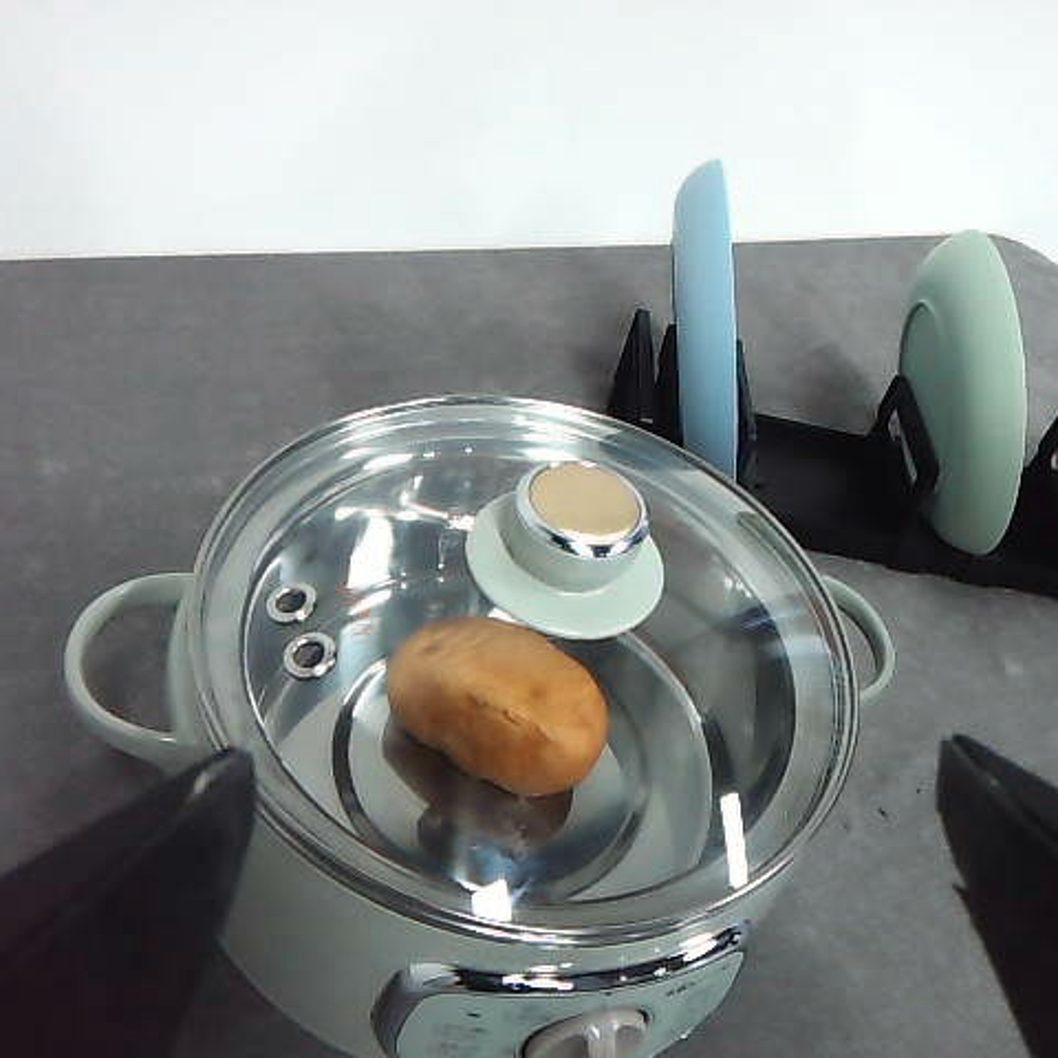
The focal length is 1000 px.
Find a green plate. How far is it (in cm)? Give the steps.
Location: (962, 342)
Edges: (944, 241), (989, 551)
Apparent size = sqrt((989 - 944)^2 + (551 - 241)^2) = 313 px
Actual size ≈ 19.3 cm
Distance from the camera = focal length * actual size / apparent size = 1000 * 19.3 / 313 = 61.7 cm
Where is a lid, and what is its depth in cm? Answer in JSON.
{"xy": [344, 549], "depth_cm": 40.1}
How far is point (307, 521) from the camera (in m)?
0.385
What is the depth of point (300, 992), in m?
0.331
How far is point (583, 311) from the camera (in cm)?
79.2
